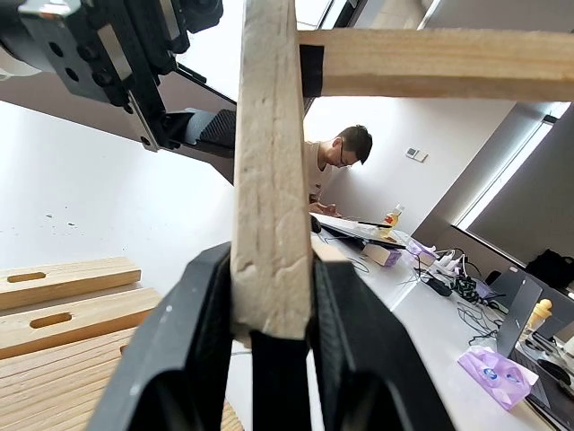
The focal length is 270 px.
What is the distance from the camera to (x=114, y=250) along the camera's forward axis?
0.377m

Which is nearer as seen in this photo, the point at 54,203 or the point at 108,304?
the point at 108,304

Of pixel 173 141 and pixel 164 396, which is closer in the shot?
pixel 164 396

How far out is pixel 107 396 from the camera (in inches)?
1.95

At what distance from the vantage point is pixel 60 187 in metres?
0.434

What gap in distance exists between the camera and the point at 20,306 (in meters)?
0.245

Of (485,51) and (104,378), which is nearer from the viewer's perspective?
(485,51)

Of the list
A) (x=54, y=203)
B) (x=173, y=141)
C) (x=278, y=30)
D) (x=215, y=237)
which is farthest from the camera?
(x=215, y=237)

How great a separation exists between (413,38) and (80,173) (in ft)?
1.848

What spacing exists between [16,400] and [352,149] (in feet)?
4.557

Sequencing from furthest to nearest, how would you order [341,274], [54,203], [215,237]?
[215,237] > [54,203] > [341,274]

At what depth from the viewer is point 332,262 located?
3.22 inches

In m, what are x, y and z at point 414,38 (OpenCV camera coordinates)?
(0.065, -0.093, 0.131)

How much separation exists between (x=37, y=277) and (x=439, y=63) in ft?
1.204

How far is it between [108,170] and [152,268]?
305 millimetres

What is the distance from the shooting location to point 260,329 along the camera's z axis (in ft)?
0.252

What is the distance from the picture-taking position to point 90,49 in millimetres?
103

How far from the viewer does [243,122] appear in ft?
0.342

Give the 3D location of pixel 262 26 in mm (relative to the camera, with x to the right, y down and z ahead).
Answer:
(-7, -90, 120)

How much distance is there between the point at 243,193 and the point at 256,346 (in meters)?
0.049

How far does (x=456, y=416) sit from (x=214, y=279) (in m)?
0.554

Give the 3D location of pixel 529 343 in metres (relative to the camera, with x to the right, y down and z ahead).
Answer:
(0.957, 0.426, 1.033)

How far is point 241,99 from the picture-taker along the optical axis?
109 mm
